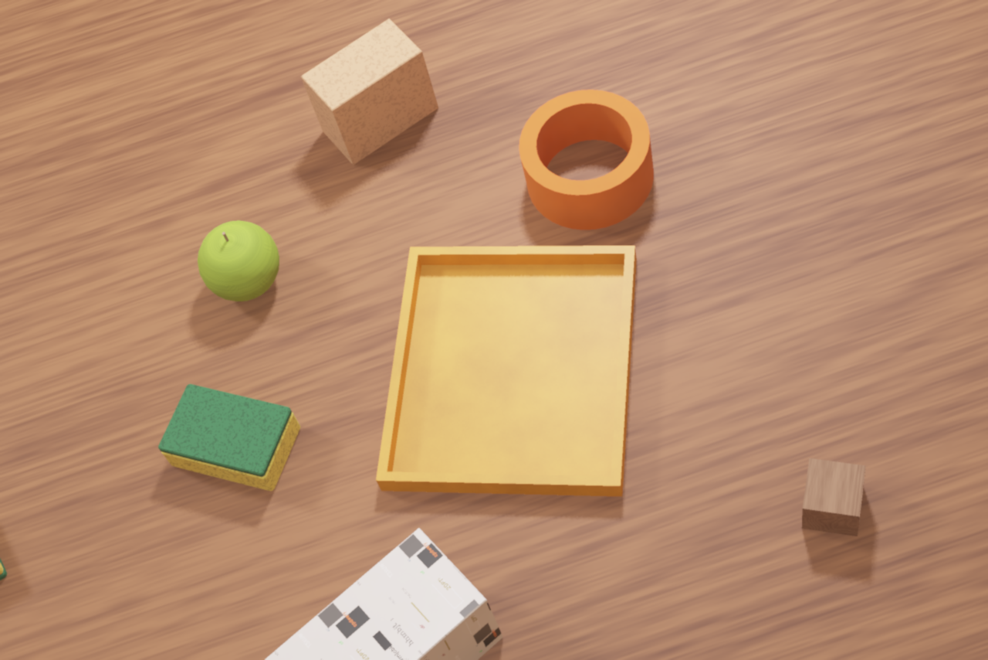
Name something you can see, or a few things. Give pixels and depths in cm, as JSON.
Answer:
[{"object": "box", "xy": [370, 91], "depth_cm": 125.7}, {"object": "tray", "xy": [511, 372], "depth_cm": 117.7}]

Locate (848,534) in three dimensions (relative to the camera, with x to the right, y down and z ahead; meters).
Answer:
(0.245, 0.141, 1.071)

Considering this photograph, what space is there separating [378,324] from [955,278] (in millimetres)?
442

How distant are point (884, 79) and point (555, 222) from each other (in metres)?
0.295

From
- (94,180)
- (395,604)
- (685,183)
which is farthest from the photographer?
(94,180)

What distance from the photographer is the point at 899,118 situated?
1.244m

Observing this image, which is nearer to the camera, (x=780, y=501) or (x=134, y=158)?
(x=780, y=501)

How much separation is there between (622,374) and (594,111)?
9.19 inches

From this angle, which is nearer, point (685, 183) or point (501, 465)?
point (501, 465)

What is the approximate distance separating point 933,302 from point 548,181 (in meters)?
0.305

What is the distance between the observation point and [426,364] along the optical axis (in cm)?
119.2

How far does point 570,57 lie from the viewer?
133.0 cm

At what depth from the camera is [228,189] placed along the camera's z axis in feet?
4.312

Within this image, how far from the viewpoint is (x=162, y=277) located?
1278 mm

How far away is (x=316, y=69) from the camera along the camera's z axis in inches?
49.94

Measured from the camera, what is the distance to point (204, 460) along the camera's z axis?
1.148 metres

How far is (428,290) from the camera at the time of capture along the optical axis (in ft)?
4.024

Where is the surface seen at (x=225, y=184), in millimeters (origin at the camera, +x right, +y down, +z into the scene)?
(-228, -124, 1318)
